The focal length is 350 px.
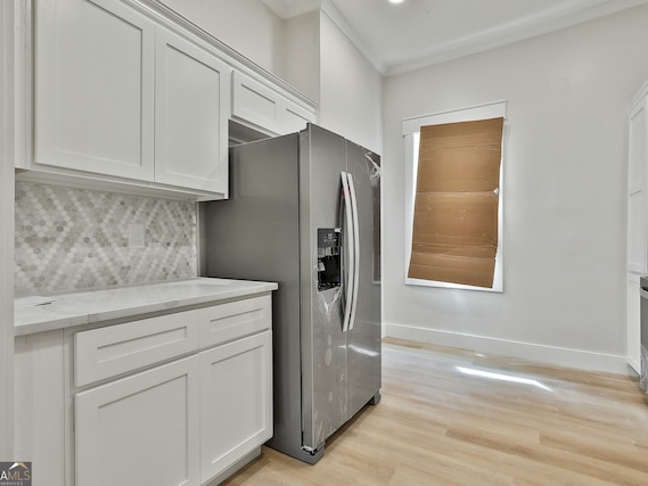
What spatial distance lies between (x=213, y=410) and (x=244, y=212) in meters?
1.05

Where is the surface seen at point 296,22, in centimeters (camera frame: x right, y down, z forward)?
(-24, -193, 303)

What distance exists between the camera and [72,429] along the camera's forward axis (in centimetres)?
107

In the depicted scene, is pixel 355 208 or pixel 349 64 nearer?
pixel 355 208

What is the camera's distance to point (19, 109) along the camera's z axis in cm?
120

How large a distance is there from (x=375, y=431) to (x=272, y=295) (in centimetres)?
105

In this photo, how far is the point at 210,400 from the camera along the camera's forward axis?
151 cm

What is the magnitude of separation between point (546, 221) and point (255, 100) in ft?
9.16

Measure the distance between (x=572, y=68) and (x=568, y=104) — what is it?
1.03 feet

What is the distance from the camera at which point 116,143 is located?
148 cm

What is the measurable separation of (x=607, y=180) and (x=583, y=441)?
216 centimetres

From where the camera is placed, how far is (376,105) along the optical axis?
3932 mm

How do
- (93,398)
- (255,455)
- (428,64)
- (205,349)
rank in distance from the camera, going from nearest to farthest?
(93,398) → (205,349) → (255,455) → (428,64)

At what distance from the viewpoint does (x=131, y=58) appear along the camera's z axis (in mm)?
1523

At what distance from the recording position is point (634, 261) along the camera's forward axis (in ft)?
8.99

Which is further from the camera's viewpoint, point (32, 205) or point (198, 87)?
point (198, 87)

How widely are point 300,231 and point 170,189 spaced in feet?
2.26

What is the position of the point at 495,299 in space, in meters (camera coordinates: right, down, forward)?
(1.71, 0.57, 3.47)

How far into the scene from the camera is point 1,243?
711 mm

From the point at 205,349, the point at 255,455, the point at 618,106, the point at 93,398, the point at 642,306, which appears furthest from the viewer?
the point at 618,106

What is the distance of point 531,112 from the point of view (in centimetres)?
329

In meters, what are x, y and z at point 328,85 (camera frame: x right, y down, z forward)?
(0.04, -1.37, 3.03)

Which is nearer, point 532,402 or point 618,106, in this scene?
point 532,402
